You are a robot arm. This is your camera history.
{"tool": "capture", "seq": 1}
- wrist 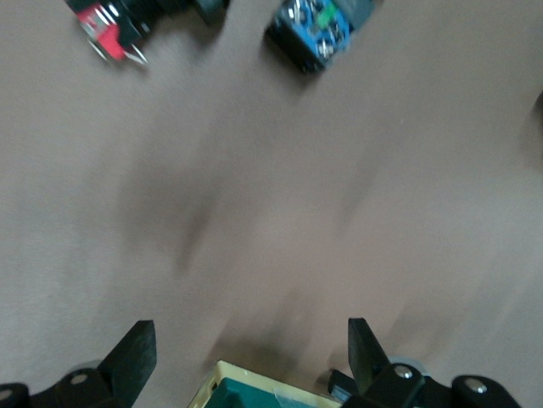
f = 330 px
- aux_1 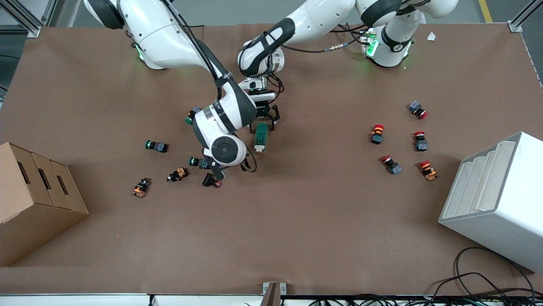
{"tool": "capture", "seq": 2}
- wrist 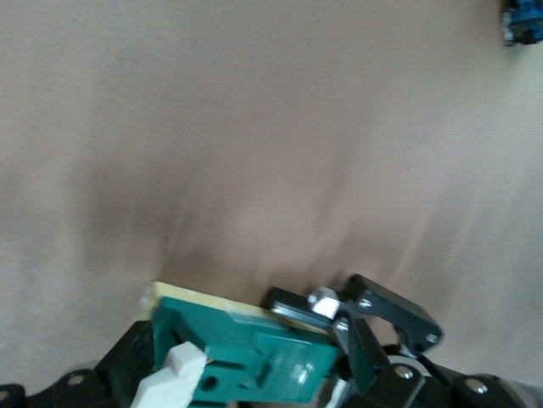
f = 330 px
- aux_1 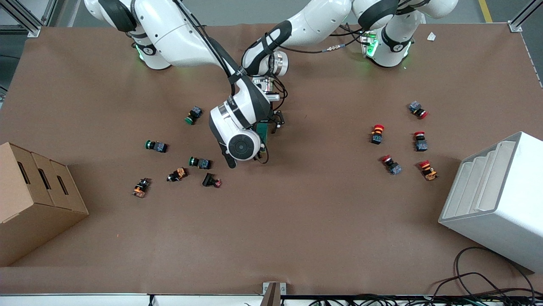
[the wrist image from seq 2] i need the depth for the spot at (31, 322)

Somewhere near 16 centimetres.

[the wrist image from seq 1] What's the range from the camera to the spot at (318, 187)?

About 20 centimetres.

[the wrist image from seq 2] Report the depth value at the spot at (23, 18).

It's about 13 centimetres away.

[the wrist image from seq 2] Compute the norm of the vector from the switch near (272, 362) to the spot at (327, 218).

9 centimetres

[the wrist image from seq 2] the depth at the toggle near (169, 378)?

Its depth is about 12 centimetres.

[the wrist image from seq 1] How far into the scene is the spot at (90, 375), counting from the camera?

Somewhere near 11 centimetres.

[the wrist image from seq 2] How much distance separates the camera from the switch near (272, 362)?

About 18 centimetres from the camera.

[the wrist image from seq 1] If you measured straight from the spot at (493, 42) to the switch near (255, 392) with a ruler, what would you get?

About 28 centimetres.

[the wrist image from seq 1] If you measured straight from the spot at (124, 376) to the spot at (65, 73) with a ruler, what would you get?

Roughly 13 centimetres in a straight line.

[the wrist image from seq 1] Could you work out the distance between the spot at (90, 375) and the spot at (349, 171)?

17 centimetres or so.

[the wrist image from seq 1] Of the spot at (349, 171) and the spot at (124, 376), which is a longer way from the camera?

The spot at (349, 171), it's more distant.

